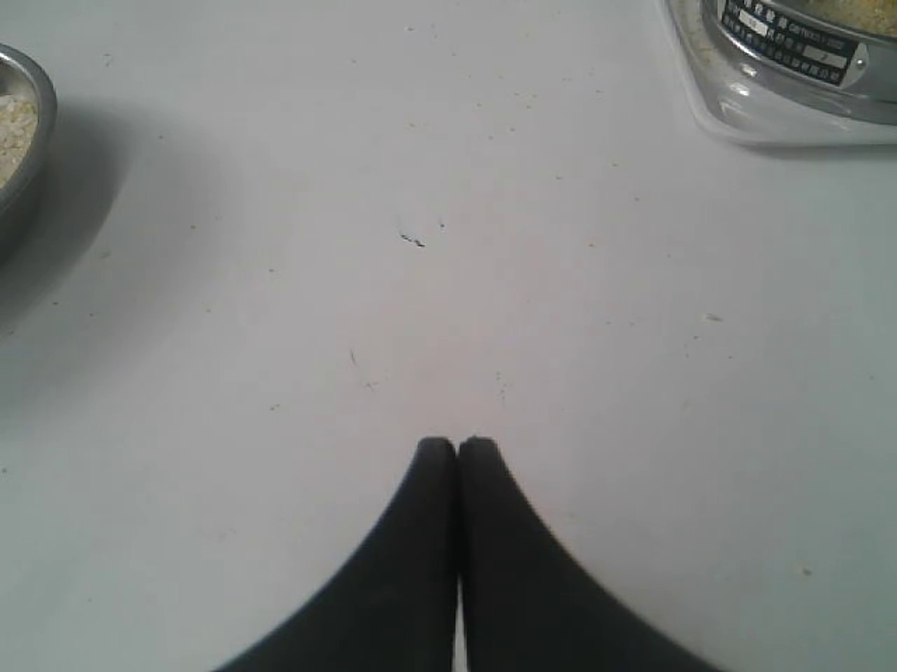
For a robot that picked up the black label at pixel [805, 49], which way would it carry it to reach the steel bowl at pixel [23, 77], left or right in the frame?
Answer: left
I need the gripper to get closer to the black label at pixel [805, 49]. In the image, should it go down or up?
Answer: up
